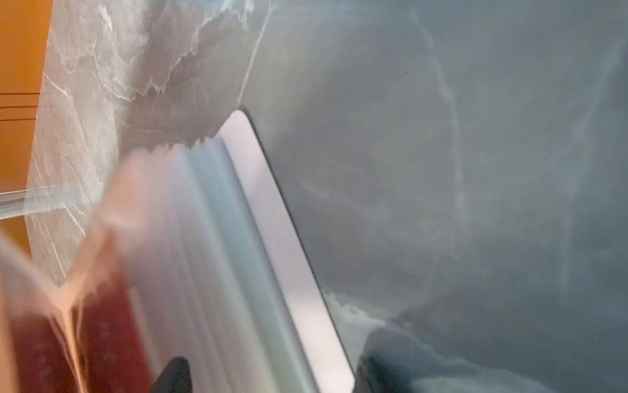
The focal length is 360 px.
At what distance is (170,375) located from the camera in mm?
84

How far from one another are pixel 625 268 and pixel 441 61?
44mm

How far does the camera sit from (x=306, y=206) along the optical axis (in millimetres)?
108

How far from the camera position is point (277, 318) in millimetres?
124

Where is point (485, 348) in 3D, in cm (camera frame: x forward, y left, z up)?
(7.9, -3.4, -2.8)

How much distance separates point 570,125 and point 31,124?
2.229ft

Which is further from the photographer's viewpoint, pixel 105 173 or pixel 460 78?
pixel 105 173

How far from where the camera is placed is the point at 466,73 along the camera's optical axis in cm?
7.2

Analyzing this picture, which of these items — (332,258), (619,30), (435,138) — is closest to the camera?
(619,30)

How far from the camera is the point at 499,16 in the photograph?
66 millimetres

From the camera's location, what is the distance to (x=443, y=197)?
0.261 feet

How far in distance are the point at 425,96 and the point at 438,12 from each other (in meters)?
0.015

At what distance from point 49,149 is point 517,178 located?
18.73 inches

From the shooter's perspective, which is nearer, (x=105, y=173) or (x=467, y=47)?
(x=467, y=47)

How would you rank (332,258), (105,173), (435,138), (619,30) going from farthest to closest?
1. (105,173)
2. (332,258)
3. (435,138)
4. (619,30)

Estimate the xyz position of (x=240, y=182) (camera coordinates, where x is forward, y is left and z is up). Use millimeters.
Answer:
(130, 28, 5)

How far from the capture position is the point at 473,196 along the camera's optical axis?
75 mm

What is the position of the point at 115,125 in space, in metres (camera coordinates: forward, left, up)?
(0.215, 0.128, 0.042)

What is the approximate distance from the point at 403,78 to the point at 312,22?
3.1 cm

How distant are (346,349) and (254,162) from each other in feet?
0.200

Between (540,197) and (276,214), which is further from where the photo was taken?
(276,214)

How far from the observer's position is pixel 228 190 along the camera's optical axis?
0.130 m

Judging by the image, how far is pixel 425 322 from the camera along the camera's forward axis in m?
0.088
